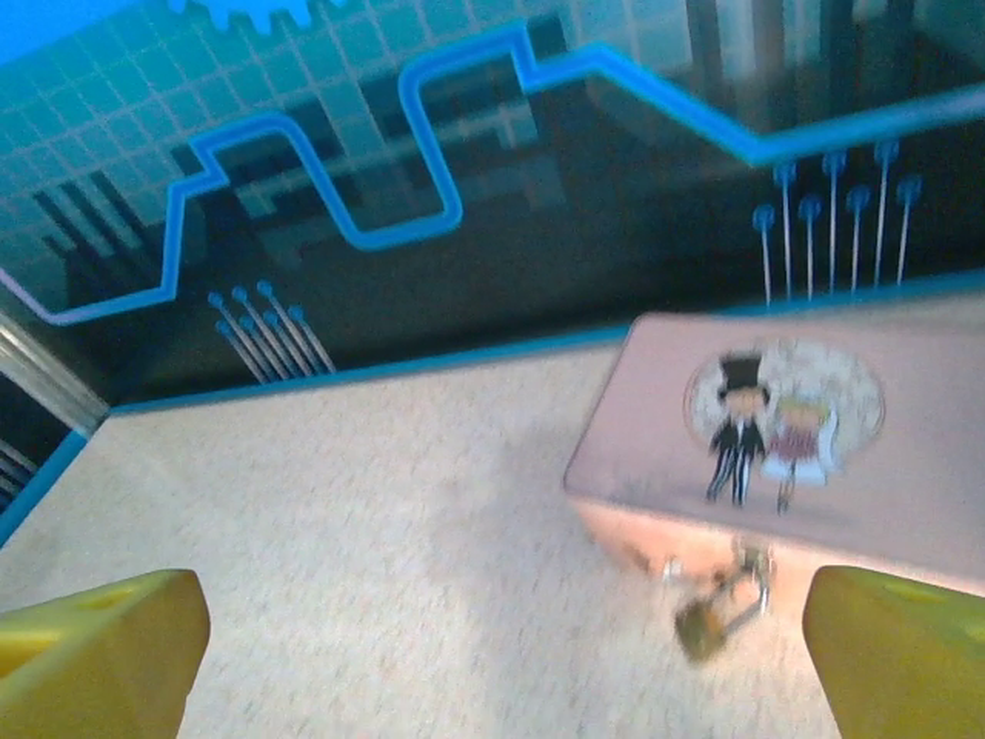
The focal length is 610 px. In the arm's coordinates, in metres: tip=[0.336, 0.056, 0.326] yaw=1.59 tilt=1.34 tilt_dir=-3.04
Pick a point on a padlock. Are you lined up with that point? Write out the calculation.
Padlock: pixel (711, 624)
Where the gripper would land, going straight down: below the image
Offset right in the image ≈ 0.037 m
Offset up in the image ≈ 0.130 m
Image right, in the arm's axes = (cos(yaw), sin(yaw)) = (cos(1.59), sin(1.59)) = (-0.019, 1.000)
Image up, in the arm's axes = (-sin(yaw), cos(yaw)) = (-1.000, -0.019)
Move = offset right · image right + offset up · image up = 0.037 · (-0.019, 1.000) + 0.130 · (-1.000, -0.019) = (-0.131, 0.035) m
New position = tip + move = (0.336, 0.056) + (-0.131, 0.035) = (0.205, 0.091) m
Length of the move = √((-0.131)² + 0.035²) = 0.136 m
Lined up (within 0.02 m)? 0.136 ≥ 0.02, so no
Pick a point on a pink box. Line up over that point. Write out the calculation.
Pink box: pixel (801, 431)
Where the gripper would land, going straight down: below the image
Offset right in the image ≈ 0.116 m
Offset up in the image ≈ 0.207 m
Image right, in the arm's axes = (cos(yaw), sin(yaw)) = (cos(1.59), sin(1.59)) = (-0.019, 1.000)
Image up, in the arm's axes = (-sin(yaw), cos(yaw)) = (-1.000, -0.019)
Move = offset right · image right + offset up · image up = 0.116 · (-0.019, 1.000) + 0.207 · (-1.000, -0.019) = (-0.209, 0.112) m
New position = tip + move = (0.336, 0.056) + (-0.209, 0.112) = (0.127, 0.168) m
Length of the move = √((-0.209)² + 0.112²) = 0.237 m
Already lined up (within 0.02 m)? 0.237 ≥ 0.02, so no
